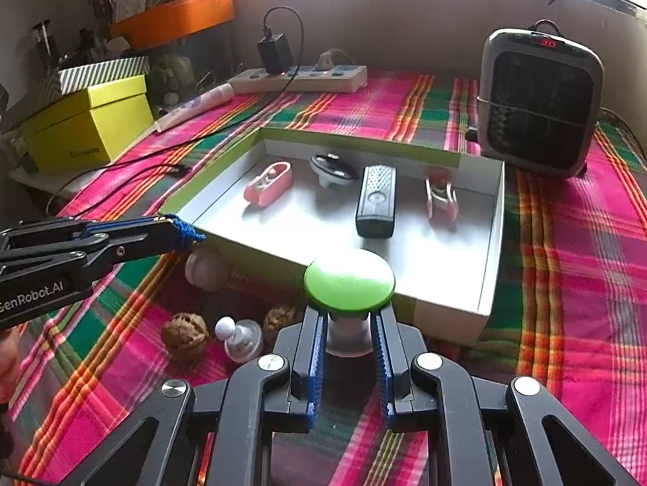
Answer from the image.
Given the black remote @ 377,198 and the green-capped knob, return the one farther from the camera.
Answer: the black remote
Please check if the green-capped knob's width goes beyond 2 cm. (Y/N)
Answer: Y
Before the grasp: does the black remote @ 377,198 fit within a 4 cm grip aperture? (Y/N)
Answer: Y
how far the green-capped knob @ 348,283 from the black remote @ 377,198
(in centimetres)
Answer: 12.7 cm
